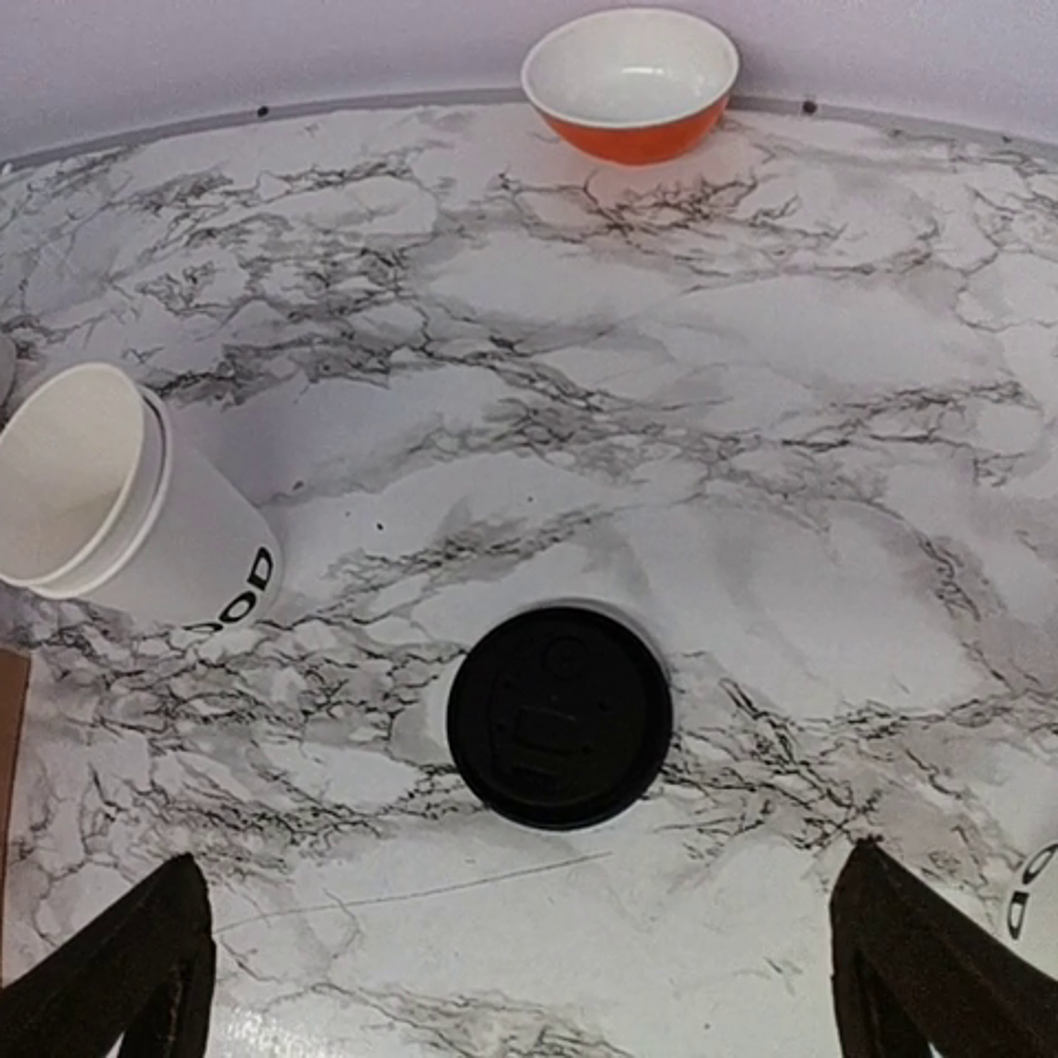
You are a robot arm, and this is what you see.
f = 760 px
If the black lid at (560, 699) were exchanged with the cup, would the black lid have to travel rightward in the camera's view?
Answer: no
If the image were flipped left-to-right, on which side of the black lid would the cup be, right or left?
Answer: right
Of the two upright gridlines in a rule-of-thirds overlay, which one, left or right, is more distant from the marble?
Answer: left
